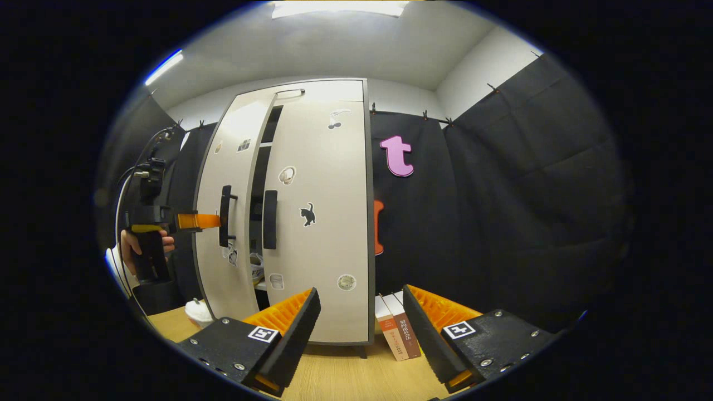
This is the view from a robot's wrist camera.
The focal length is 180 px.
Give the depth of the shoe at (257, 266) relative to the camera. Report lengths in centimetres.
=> 43.4 cm
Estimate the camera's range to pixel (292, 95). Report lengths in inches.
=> 18.6 in
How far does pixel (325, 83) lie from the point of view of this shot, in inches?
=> 19.6 in
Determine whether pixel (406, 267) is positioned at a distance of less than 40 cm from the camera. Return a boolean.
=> false
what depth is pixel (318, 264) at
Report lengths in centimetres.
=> 38.5 cm
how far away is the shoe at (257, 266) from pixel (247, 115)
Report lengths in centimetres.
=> 55.2 cm
